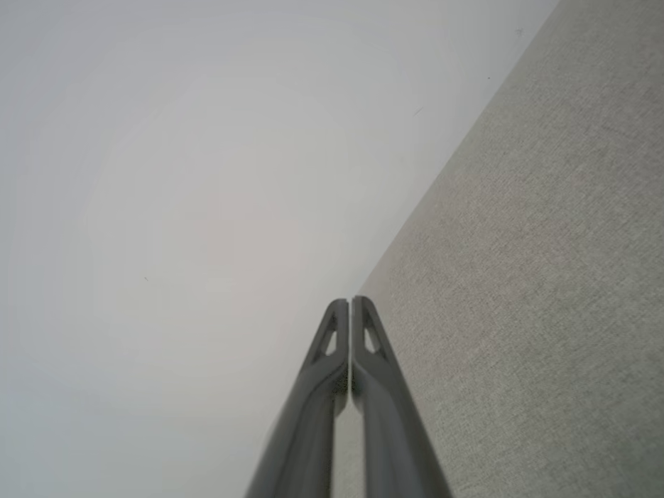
Report the depth value at pixel x=1, y=15. (Unit: centimetres) Answer in JSON.
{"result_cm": 37.8}
How far from the camera would you say pixel x=461, y=190 is? (Unit: centimetres) Answer in JSON.
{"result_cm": 31.9}
please estimate depth for pixel x=491, y=405
(Unit: centimetres) Answer in JSON.
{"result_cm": 19.6}
What's the distance from my viewpoint to pixel x=570, y=239? (Unit: centimetres) Answer in JSON.
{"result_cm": 18.7}
What's the distance between pixel x=626, y=178 and pixel x=1, y=15? (Unit: centimetres) Answer in JSON.
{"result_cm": 60.2}
Is pixel x=466, y=432 at a shallower depth than pixel x=608, y=395? Answer in JSON.
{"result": false}
